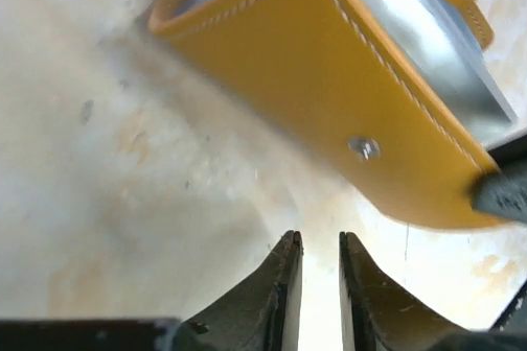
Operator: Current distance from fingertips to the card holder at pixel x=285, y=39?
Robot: 7cm
